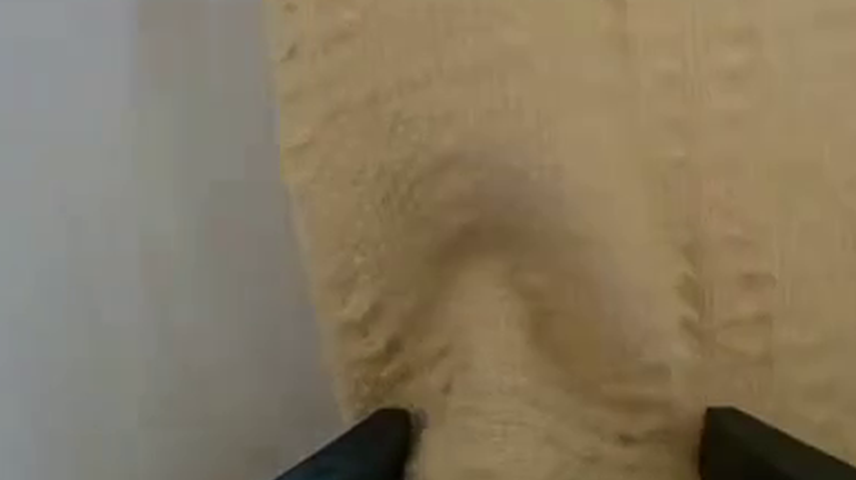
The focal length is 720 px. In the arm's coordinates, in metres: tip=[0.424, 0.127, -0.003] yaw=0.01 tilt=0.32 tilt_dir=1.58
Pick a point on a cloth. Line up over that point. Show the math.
Cloth: pixel (763, 172)
Where the gripper would land: (560, 452)
Gap right in the image ~ 0.031 m
Gap up in the image ~ 0.043 m
Image right, in the arm's axes = (cos(yaw), sin(yaw)) = (cos(0.01), sin(0.01)) = (1.000, 0.010)
Image up, in the arm's axes = (-sin(yaw), cos(yaw)) = (-0.010, 1.000)
Move = gap right * image right + gap up * image up = 0.031 * (1.000, 0.010) + 0.043 * (-0.010, 1.000) = (0.031, 0.043) m
Goal = tip + move = (0.424, 0.127) + (0.031, 0.043) = (0.455, 0.170) m
Distance to move = sqrt(0.031**2 + 0.043**2) = 0.053 m
Already lined up (within 0.02 m)? 0.053 >= 0.02, so no
